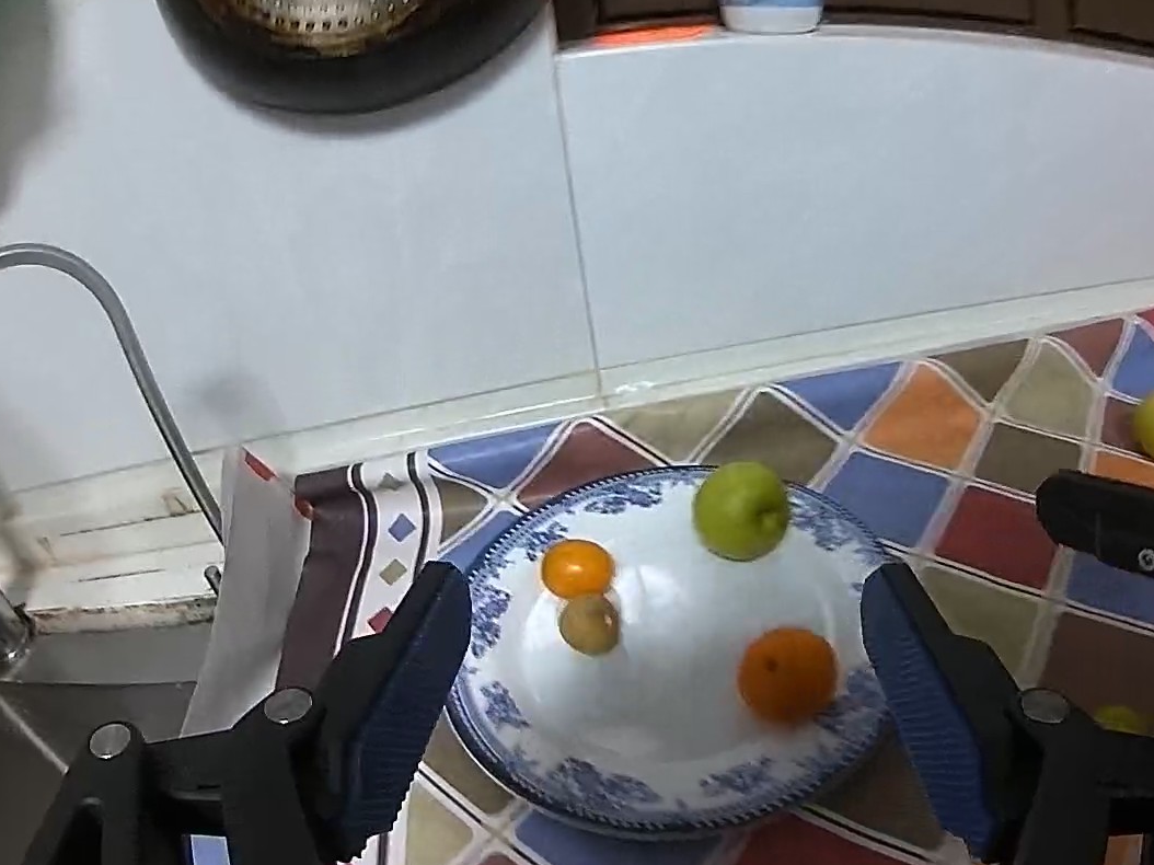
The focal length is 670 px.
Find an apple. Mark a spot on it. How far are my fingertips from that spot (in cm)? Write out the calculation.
Where the fingertips would meet: pixel (664, 573), depth ≈ 13.1 cm
Apple: pixel (742, 502), depth ≈ 31.9 cm
Ahead = object depth − fingertip depth = 31.9 − 13.1 = 18.8 cm
Right of the fingertips ≈ 3.7 cm
Down from the fingertips ≈ 1.5 cm
Distance = √(ahead² + right² + down²) = √(18.8² + 3.7² + 1.5²) = 19.2 cm
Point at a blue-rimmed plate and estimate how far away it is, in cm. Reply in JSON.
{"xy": [639, 738], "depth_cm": 25.3}
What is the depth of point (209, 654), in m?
0.245
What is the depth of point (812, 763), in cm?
22.6
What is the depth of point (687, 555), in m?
0.343
